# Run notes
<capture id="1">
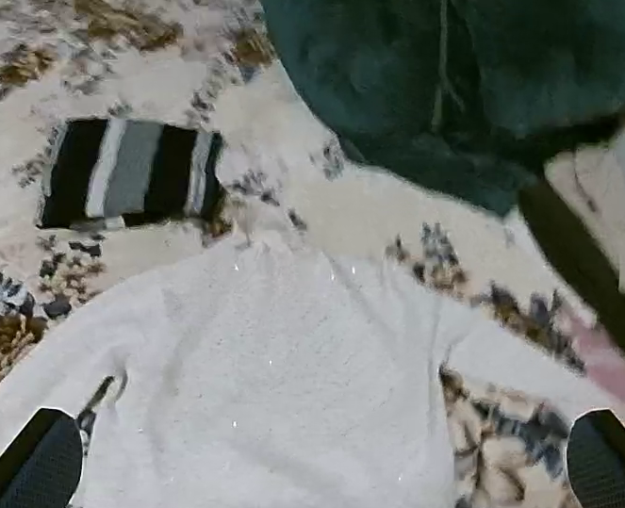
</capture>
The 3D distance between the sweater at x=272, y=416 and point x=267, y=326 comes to 14 centimeters.
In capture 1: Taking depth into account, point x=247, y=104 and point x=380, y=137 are 29 centimeters apart.
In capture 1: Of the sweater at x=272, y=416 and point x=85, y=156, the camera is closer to the sweater at x=272, y=416.
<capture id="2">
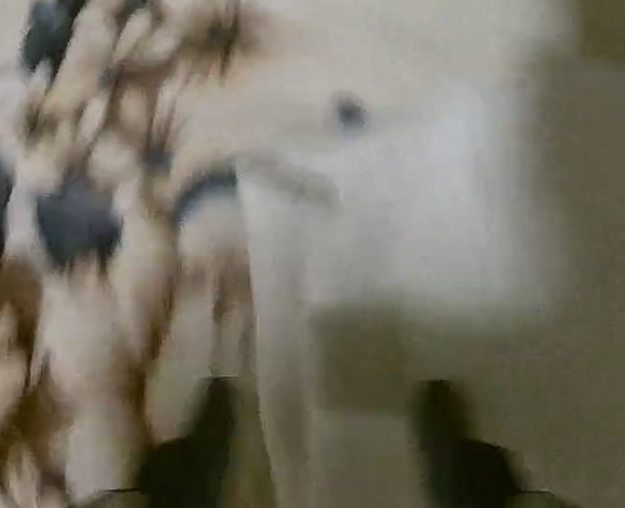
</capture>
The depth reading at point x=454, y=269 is 16 centimeters.
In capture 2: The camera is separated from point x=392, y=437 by 17 centimeters.
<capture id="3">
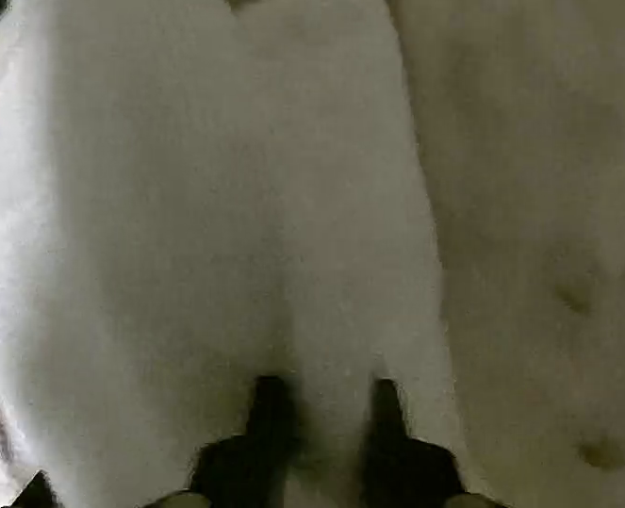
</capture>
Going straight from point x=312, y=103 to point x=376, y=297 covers 5 centimeters.
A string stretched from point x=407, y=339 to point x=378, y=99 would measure 6 centimeters.
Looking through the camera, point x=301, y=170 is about 13 centimeters away.
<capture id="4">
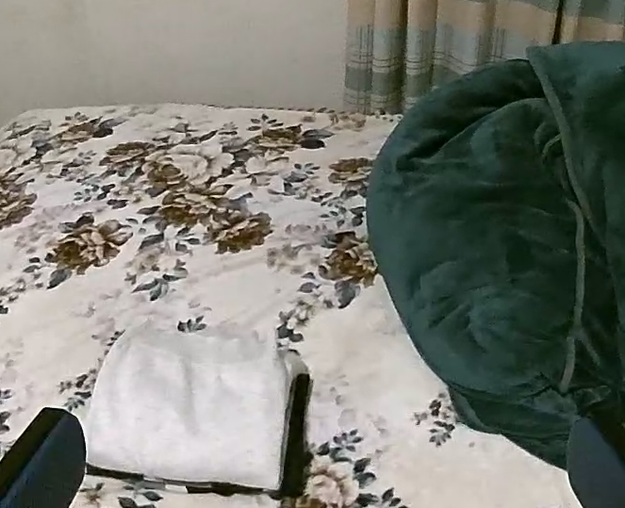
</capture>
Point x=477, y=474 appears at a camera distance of 76 centimeters.
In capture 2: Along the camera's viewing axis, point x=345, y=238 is 17 centimeters out.
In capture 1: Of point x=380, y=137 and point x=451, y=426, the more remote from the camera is point x=380, y=137.
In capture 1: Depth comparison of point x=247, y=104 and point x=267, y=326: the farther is point x=247, y=104.
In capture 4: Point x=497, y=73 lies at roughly 104 centimeters from the camera.
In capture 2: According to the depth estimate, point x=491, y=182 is 15 centimeters from the camera.
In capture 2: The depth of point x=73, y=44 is 21 centimeters.
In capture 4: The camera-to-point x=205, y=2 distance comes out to 158 centimeters.
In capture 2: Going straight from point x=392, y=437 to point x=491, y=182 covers 8 centimeters.
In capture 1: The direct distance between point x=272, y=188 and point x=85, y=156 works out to 34 centimeters.
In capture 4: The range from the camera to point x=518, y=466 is 77 centimeters.
